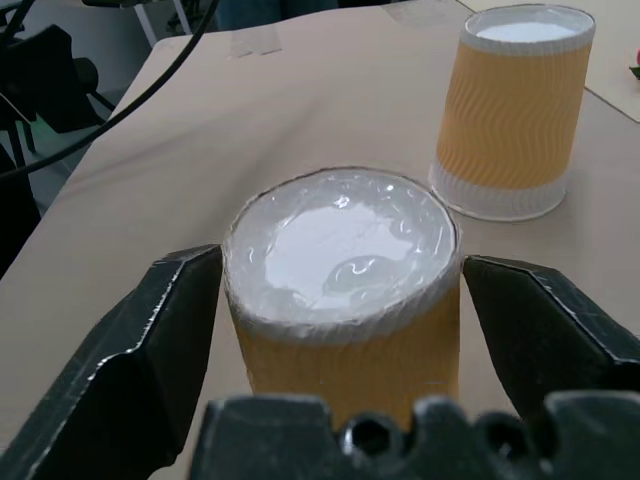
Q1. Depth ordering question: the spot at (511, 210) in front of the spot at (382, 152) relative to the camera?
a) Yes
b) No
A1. a)

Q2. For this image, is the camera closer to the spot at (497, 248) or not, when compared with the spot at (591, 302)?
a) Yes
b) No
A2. b)

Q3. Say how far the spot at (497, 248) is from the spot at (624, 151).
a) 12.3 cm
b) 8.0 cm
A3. a)

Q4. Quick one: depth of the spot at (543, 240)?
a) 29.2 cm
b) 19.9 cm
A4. b)

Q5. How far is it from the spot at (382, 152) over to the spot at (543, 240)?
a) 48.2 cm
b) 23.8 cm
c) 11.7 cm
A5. c)

